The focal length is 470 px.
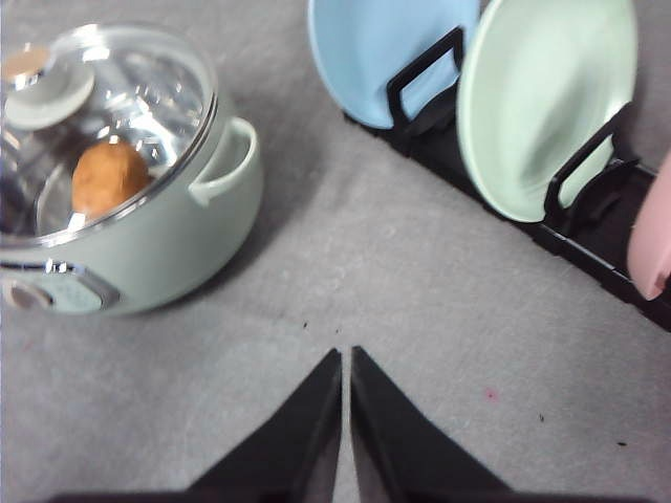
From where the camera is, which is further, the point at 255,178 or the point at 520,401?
the point at 255,178

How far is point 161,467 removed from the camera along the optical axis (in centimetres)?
36.7

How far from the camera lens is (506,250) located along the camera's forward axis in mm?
422

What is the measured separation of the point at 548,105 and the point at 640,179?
0.11 meters

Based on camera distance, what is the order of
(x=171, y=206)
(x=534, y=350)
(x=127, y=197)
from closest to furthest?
(x=171, y=206) < (x=534, y=350) < (x=127, y=197)

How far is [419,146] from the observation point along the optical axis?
1.534 feet

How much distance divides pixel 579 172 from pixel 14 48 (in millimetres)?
797

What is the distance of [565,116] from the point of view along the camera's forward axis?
41.1 cm

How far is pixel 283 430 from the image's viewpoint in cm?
8.4

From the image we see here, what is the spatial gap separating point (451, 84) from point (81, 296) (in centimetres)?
40.2

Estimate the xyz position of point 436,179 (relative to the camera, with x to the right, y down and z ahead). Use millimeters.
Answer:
(92, -71, 472)

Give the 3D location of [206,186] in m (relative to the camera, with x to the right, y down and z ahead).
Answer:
(-0.102, -0.048, 0.350)

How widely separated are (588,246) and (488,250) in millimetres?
80

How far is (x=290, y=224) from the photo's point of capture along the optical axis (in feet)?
1.54

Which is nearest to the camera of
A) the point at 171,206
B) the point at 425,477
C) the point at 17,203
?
the point at 425,477

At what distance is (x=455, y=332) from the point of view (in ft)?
1.28

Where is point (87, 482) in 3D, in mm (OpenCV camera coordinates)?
(-200, 181, 370)

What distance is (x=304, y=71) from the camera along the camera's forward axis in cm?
58.5

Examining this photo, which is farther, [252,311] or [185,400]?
[252,311]

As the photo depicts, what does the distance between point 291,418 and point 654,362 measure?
1.201 ft

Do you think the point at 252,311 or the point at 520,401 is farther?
the point at 252,311

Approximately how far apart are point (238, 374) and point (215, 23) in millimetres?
508

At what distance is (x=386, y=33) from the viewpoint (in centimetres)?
46.5
